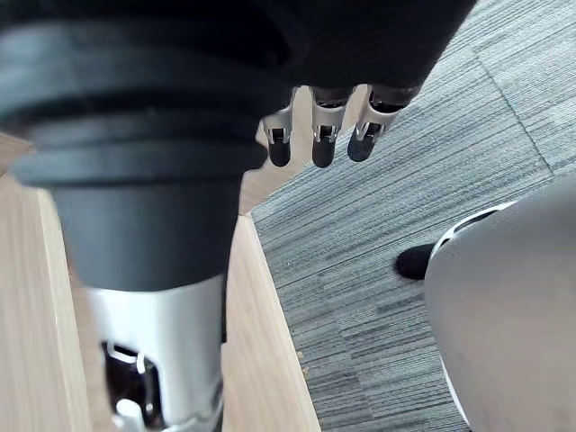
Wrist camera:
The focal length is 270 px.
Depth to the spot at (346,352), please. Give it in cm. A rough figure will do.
59 cm
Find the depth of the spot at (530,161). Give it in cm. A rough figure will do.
50 cm
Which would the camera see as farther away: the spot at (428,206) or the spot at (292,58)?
the spot at (428,206)
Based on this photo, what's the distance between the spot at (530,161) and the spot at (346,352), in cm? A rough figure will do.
52 cm
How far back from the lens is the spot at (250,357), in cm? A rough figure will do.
56 cm
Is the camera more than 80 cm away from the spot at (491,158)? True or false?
false
